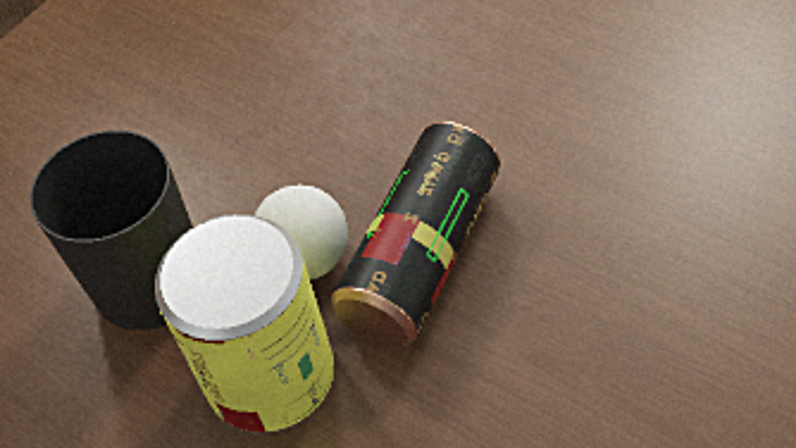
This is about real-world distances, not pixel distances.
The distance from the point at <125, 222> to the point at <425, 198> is 0.19 m.
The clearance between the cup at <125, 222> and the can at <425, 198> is 0.09 m.
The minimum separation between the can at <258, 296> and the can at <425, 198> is 0.01 m.
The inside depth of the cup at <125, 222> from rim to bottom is 0.10 m.
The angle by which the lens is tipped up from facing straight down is 36 degrees.
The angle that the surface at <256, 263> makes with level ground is 0 degrees.
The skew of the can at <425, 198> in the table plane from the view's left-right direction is 65 degrees.
